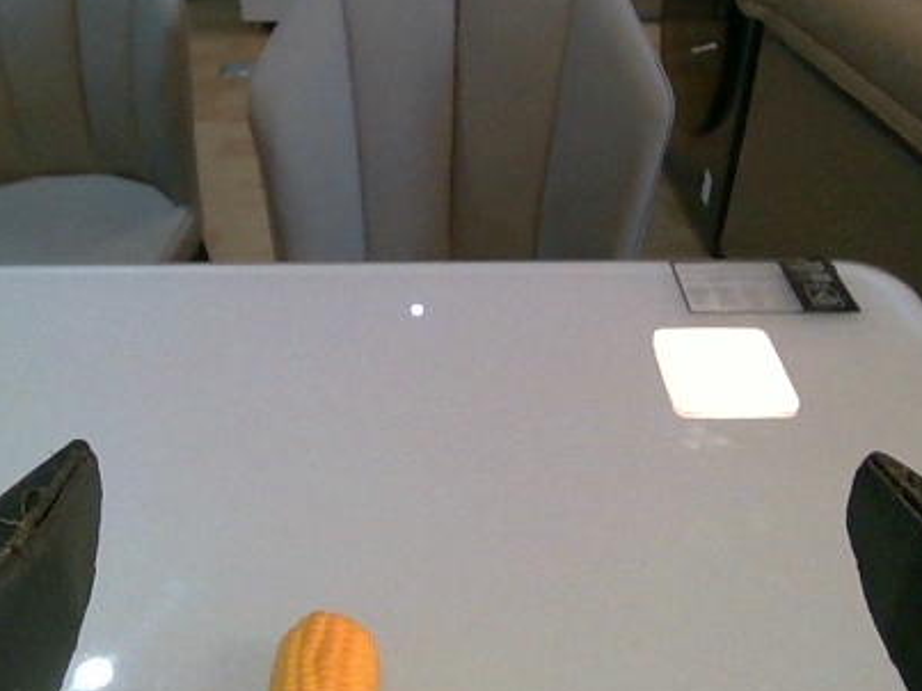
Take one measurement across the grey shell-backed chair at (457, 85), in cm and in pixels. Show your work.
Actual span ~ 46.4 cm
Opposite edges: (250, 87), (668, 83)
Span in pixels = sqrt((668 - 250)**2 + (87 - 83)**2) = 418 px
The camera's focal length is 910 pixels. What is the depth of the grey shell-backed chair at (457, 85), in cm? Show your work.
Depth = focal length * actual span / span in pixels = 910 * 46.4 / 418 = 101.0 cm
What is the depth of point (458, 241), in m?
1.177
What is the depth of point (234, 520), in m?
0.546
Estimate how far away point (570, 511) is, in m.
0.552
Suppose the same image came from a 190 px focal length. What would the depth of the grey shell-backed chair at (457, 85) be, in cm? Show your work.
Depth = focal length * actual span / span in pixels = 190 * 46.4 / 418 = 21.1 cm
